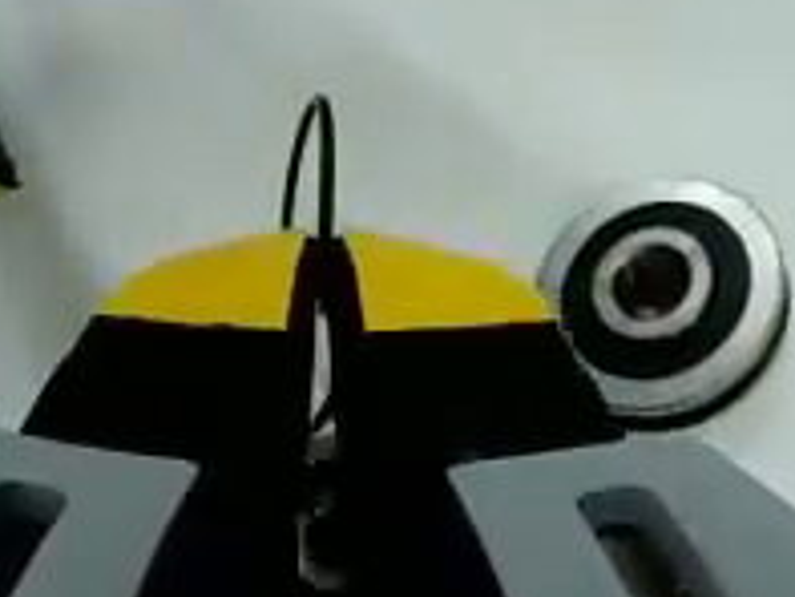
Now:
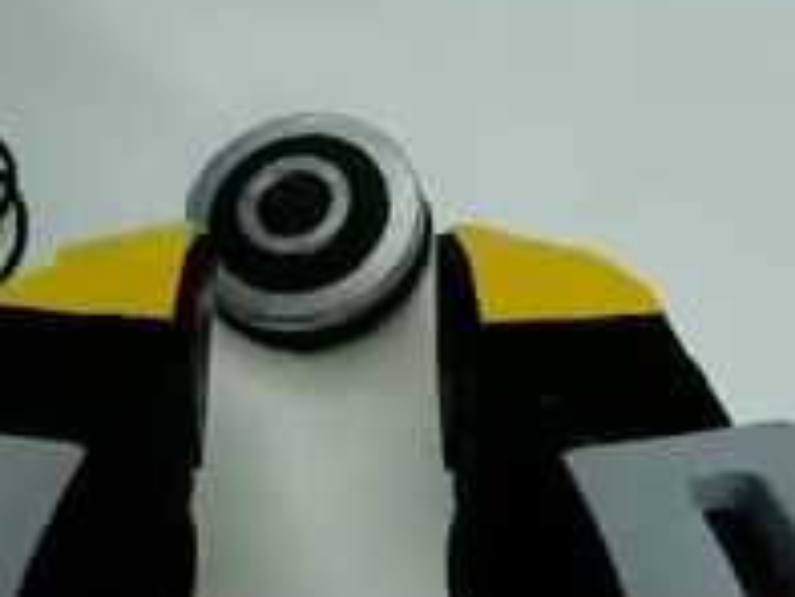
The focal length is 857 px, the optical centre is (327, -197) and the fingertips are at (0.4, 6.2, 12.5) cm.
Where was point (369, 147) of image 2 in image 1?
[719, 206]
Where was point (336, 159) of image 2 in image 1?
[689, 226]
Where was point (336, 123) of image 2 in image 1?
[681, 184]
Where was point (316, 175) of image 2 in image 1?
[670, 247]
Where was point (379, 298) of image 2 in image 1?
[746, 369]
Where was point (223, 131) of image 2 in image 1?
[563, 205]
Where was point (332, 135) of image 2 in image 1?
[678, 199]
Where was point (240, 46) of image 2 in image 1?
[553, 92]
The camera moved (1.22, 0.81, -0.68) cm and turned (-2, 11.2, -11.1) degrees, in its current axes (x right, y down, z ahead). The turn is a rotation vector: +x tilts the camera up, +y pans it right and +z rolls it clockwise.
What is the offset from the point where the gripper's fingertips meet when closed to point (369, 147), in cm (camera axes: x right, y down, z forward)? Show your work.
Match in image 1: (719, 206)
Lens distortion: too large to triangulate
Depth by eye ≈ 13.6 cm
Right of the camera ≈ 0.7 cm
Down from the camera ≈ 5.8 cm
Offset = (right, down, depth) − fingertips = (0.7, 5.8, 13.6) − (0.4, 6.2, 12.5) = (0.3, -0.4, 1.1) cm
Would the fingertips close on that exact spot? maybe
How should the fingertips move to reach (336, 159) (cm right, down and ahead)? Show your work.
Match in image 1: (689, 226)
Lens distortion: too large to triangulate
Depth by eye ≈ 13.6 cm
Right of the camera ≈ 0.2 cm
Down from the camera ≈ 6.0 cm
Offset = (right, down, depth) − fingertips = (0.2, 6.0, 13.6) − (0.4, 6.2, 12.5) = (-0.2, -0.2, 1.1) cm
Would the fingertips close on that exact spot? maybe
